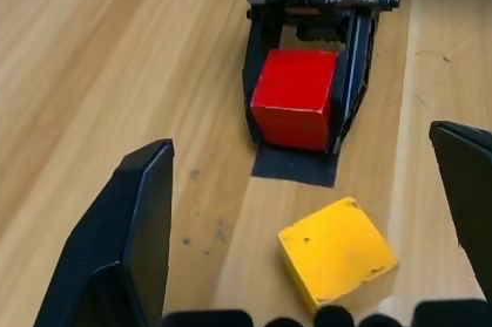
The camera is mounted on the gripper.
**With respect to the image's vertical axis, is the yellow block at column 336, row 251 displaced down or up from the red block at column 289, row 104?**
Down.

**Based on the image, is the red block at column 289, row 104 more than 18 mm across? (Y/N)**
Y.

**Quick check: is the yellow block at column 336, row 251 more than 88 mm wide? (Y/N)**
N.

